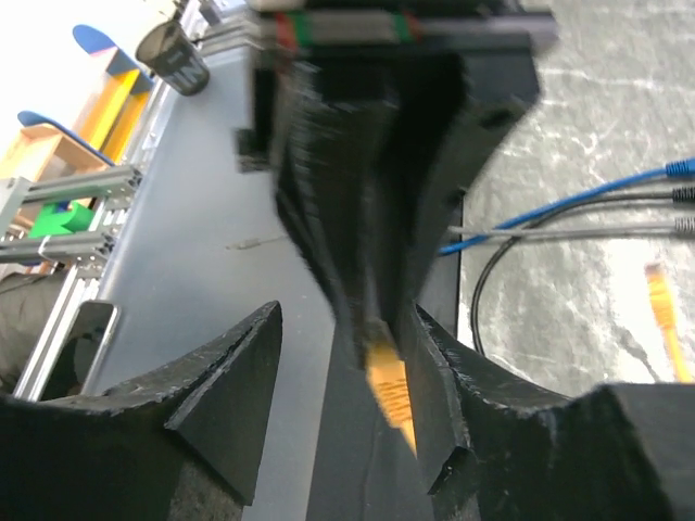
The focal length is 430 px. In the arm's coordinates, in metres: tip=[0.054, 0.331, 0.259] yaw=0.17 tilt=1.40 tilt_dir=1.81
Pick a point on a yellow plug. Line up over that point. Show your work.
Yellow plug: pixel (659, 295)
Spot straight below the gripper: (343, 314)
Error right in the picture ~ 0.162 m
Error up in the picture ~ 0.083 m
Picture right, in the arm's axes = (cos(yaw), sin(yaw)) = (cos(0.17), sin(0.17)) = (0.986, 0.169)
Picture up, in the arm's axes = (-sin(yaw), cos(yaw)) = (-0.169, 0.986)
Move = error right * picture right + error up * picture up = 0.162 * (0.986, 0.169) + 0.083 * (-0.169, 0.986) = (0.146, 0.109) m
New position = tip + move = (0.054, 0.331) + (0.146, 0.109) = (0.200, 0.440) m
Length of the move = sqrt(0.146**2 + 0.109**2) = 0.182 m
Lined up before the move (within 0.02 m)? 0.182 >= 0.02, so no
